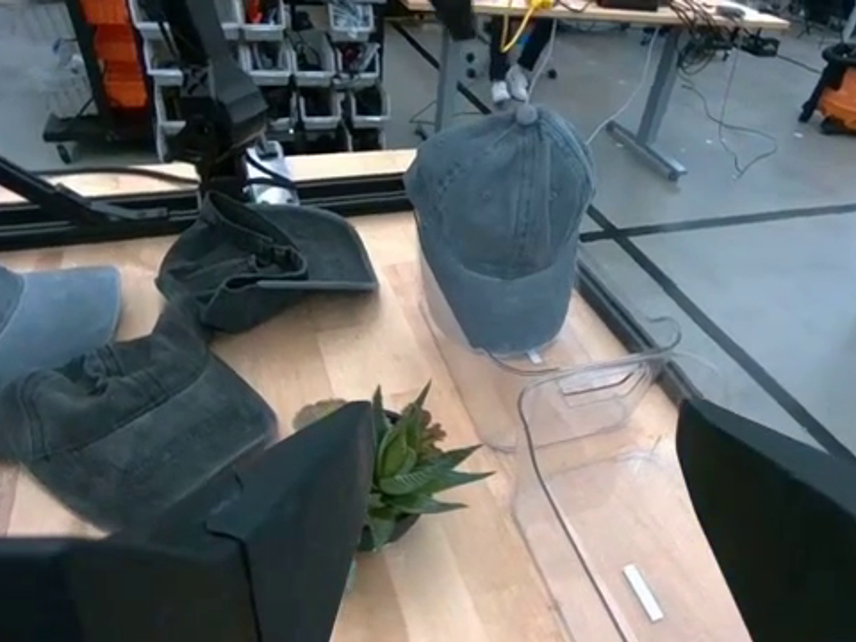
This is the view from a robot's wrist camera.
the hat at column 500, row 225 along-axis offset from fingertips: 33.8 cm
